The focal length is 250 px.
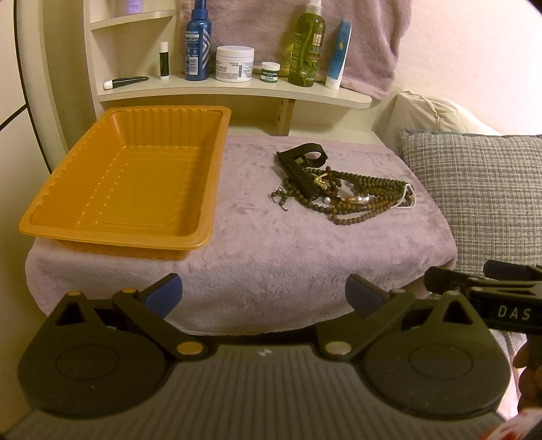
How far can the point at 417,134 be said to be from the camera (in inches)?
17.65

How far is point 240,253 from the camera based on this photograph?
0.264 meters

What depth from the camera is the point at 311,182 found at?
0.337 meters

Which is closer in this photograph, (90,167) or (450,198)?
(90,167)

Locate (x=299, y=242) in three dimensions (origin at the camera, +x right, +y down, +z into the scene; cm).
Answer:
(3.7, 3.1, 28.5)

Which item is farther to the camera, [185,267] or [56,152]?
[56,152]

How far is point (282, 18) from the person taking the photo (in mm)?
341

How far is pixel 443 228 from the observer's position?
334 mm

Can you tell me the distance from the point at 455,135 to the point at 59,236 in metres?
0.643

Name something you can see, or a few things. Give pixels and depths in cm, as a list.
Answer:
- empty orange plastic tray (129,176): 32.7 cm
- fuzzy purple blanket (305,257): 27.2 cm

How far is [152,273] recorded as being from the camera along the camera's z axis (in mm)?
236

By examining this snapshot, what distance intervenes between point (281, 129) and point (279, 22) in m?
0.202

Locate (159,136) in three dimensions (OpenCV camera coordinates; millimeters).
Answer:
(-172, -126, 364)

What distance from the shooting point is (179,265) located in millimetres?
245

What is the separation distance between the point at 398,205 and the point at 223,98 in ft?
1.214

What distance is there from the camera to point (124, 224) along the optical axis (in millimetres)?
272

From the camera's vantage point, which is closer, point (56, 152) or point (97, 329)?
point (97, 329)

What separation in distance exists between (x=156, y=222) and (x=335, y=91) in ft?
1.229
